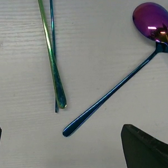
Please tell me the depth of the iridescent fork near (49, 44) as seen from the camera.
262 millimetres

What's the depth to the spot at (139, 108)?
274 millimetres

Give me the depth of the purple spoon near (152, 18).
259 millimetres

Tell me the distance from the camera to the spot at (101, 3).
270 millimetres

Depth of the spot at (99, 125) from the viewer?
270 millimetres

